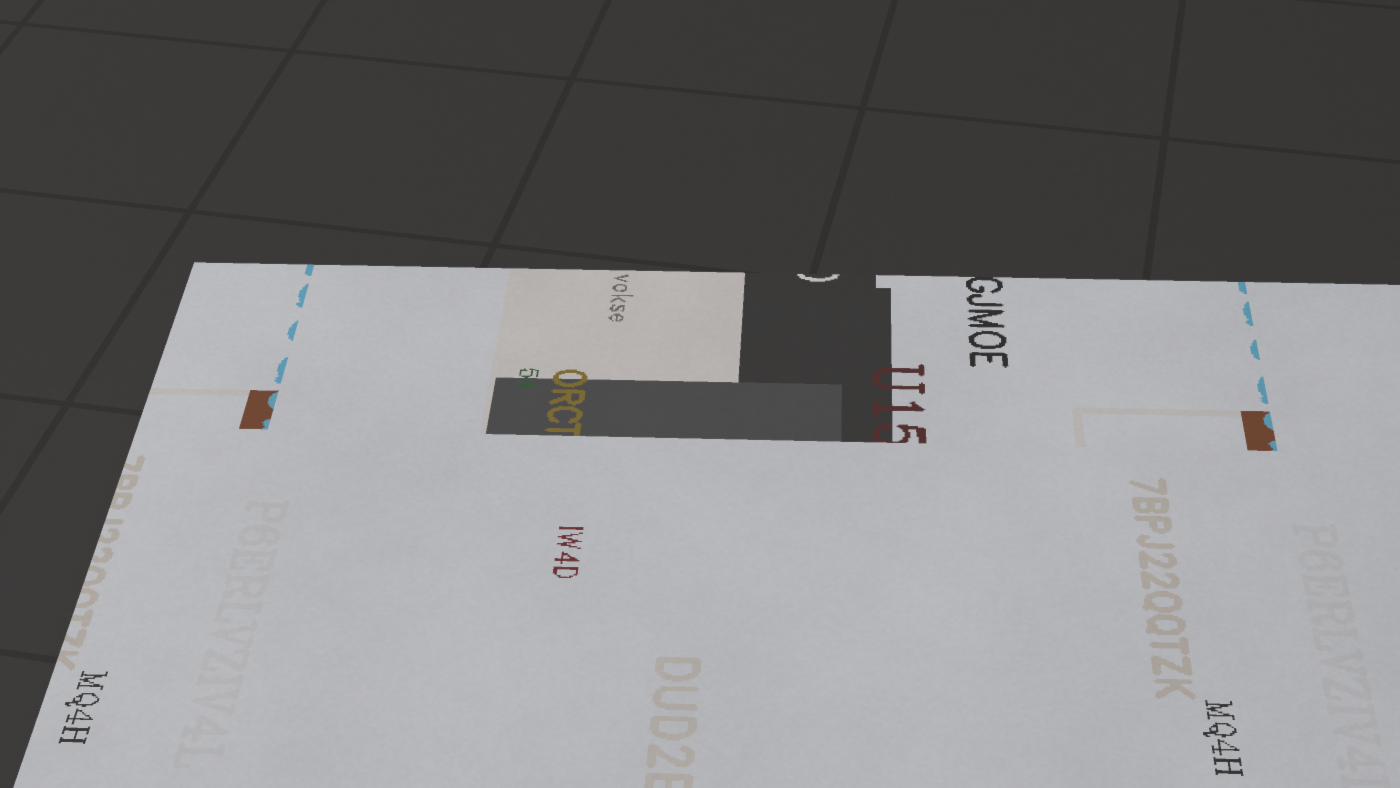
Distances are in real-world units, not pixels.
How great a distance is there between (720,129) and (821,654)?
0.145 m

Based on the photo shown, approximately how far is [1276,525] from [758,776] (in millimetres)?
83

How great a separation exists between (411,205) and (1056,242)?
10.6cm

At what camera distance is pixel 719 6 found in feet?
1.598

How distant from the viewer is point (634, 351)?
383 mm

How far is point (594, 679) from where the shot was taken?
33.0 centimetres

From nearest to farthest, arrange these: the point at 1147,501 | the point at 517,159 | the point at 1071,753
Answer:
the point at 1071,753 → the point at 1147,501 → the point at 517,159

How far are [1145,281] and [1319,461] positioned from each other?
0.046 meters

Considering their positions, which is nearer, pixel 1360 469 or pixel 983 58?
pixel 1360 469

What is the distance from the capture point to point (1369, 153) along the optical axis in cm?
44.5

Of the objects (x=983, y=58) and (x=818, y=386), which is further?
(x=983, y=58)

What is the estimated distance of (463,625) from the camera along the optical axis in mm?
338

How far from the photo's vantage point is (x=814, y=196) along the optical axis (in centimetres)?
43.7

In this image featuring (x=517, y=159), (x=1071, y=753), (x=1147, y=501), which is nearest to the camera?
(x=1071, y=753)

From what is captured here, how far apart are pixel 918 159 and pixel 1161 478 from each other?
4.10 inches

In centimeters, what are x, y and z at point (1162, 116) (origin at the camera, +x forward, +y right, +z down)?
(45.5, 8.0, -4.8)

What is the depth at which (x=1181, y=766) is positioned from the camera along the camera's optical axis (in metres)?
0.317

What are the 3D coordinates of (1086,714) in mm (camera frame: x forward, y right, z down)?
(324, 48, 39)

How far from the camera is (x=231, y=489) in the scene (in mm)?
360

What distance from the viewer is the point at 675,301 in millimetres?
392

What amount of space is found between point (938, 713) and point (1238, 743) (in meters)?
0.036

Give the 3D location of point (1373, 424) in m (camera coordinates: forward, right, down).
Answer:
(0.368, 0.094, 0.004)

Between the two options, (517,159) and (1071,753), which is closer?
(1071,753)
